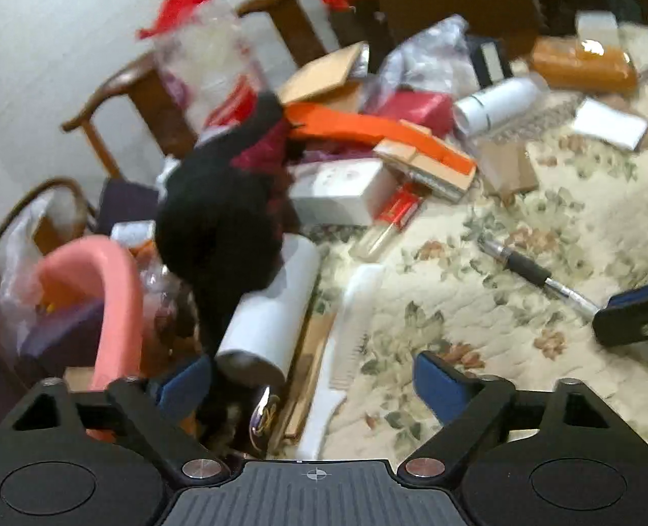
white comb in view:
YES
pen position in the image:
(532, 273)
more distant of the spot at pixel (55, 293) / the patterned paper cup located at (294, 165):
Not in this picture
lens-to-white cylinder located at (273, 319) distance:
21.1 cm
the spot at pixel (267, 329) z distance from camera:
20.4 cm
